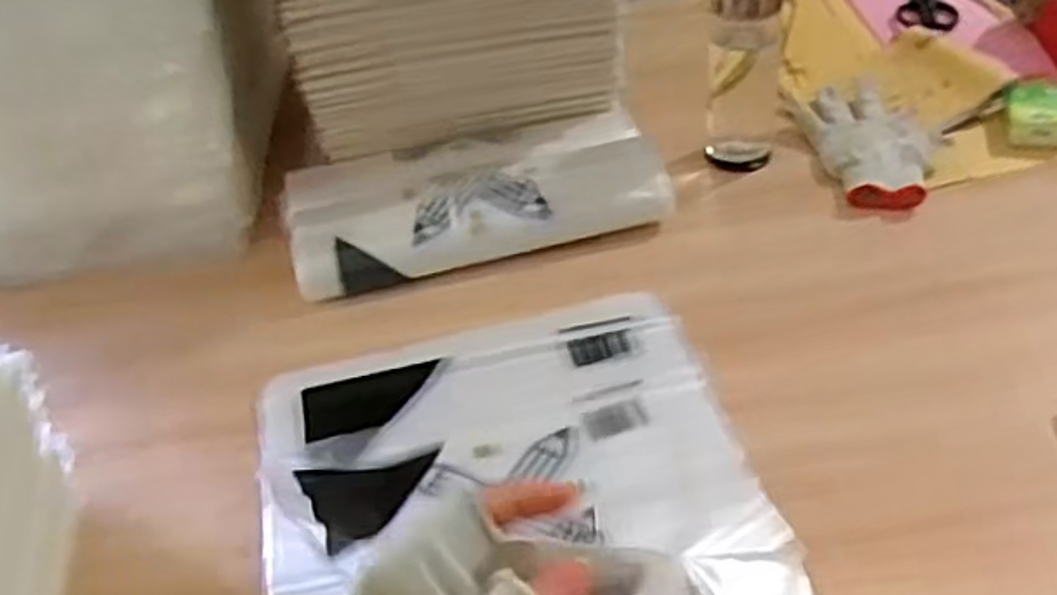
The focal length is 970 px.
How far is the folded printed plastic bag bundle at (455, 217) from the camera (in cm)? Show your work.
Opposite edges: (287, 237), (664, 166)
Physical size ~ 36.2 cm
Size in pixels = sqrt((664 - 287)**2 + (237 - 166)**2) = 384 px
Depth = focal length * physical size / size in pixels = 970 * 36.2 / 384 = 91.4 cm
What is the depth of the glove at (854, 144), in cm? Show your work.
Opposite edges: (807, 140), (938, 140)
Physical size ~ 12.6 cm
Size in pixels = 938 - 807 = 131 px
Depth = focal length * physical size / size in pixels = 970 * 12.6 / 131 = 93.3 cm
